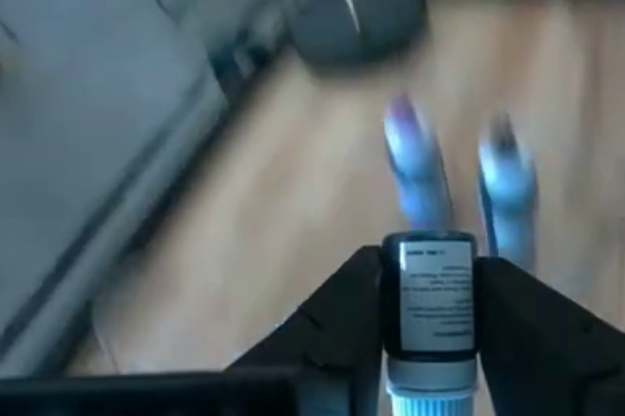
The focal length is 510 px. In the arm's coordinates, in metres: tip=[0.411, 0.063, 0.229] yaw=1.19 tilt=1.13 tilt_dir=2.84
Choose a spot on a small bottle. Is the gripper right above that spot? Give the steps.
Small bottle: at (413, 149)
Going straight down, the gripper lands at: (436, 273)
Offset right in the picture ≈ -0.016 m
Offset up in the picture ≈ 0.171 m
Picture right, in the arm's axes = (cos(yaw), sin(yaw)) = (cos(1.19), sin(1.19)) = (0.372, 0.928)
Picture up, in the arm's axes = (-sin(yaw), cos(yaw)) = (-0.928, 0.372)
Move = offset right * picture right + offset up * picture up = -0.016 * (0.372, 0.928) + 0.171 * (-0.928, 0.372) = (-0.165, 0.049) m
Target = tip + move = (0.411, 0.063) + (-0.165, 0.049) = (0.246, 0.112) m
Length of the move = sqrt((-0.165)^2 + 0.049^2) = 0.172 m
Lined up (within 0.02 m)? 0.172 >= 0.02, so no
